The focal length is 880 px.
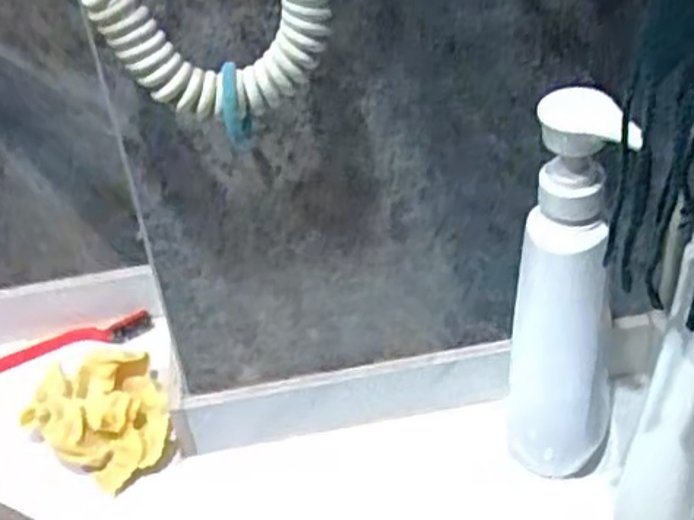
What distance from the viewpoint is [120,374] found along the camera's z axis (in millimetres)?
652

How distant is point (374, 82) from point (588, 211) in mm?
137

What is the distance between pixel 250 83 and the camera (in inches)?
16.96

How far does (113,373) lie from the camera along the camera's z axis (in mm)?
640

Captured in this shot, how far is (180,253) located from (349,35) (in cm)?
16.9

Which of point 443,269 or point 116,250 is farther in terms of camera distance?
point 116,250

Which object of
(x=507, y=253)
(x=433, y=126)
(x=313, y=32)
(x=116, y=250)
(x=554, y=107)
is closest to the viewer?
(x=313, y=32)

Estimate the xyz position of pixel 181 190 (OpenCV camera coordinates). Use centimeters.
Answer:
(-9.6, -4.0, 51.4)

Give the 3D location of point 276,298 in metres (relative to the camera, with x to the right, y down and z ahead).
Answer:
(-0.045, 0.025, 0.570)

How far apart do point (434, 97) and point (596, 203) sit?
4.24 inches

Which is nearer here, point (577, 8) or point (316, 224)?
point (577, 8)

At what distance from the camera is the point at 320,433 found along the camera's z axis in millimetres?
636

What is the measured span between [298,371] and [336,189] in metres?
0.149

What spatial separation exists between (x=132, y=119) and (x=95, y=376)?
228 mm

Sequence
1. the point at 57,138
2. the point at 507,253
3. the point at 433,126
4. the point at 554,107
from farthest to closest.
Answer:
the point at 57,138, the point at 507,253, the point at 433,126, the point at 554,107

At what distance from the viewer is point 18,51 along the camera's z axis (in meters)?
0.607

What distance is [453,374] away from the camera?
2.034 ft

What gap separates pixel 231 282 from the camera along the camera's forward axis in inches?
21.85

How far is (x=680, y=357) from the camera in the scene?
1.429ft

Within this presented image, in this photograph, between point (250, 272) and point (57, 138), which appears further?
point (57, 138)

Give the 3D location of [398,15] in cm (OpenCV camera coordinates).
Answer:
(2.7, -13.0, 46.8)

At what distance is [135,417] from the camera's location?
622 millimetres

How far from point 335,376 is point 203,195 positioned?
0.168 m
